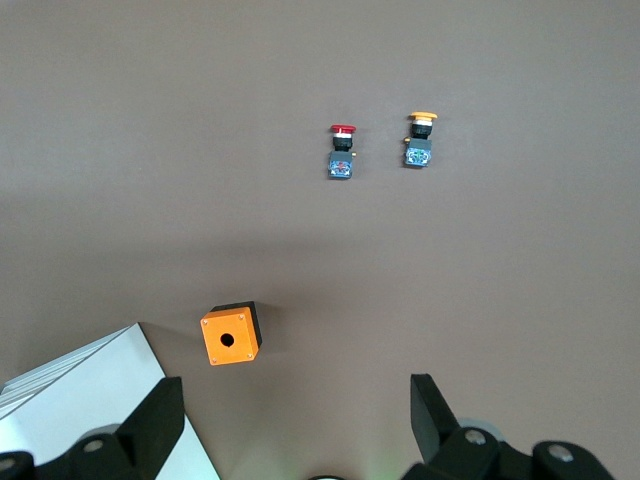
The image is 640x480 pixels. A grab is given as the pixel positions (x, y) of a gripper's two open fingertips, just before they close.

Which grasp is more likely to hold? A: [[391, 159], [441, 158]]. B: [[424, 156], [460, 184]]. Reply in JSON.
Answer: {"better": "A", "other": "finger_hits_object"}

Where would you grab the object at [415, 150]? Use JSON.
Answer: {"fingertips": [[399, 138], [435, 142]]}

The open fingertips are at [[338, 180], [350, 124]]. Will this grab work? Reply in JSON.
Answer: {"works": true}

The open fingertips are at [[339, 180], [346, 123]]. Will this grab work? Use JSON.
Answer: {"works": true}

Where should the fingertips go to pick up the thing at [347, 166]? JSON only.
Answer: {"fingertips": [[325, 150], [362, 154]]}

